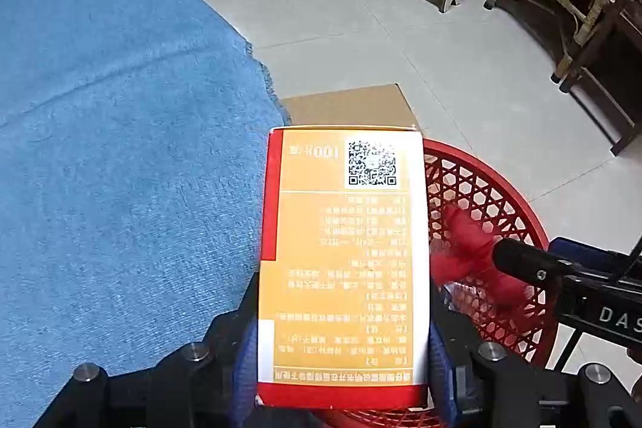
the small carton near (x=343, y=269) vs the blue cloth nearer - the small carton
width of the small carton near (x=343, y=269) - 4.3 cm
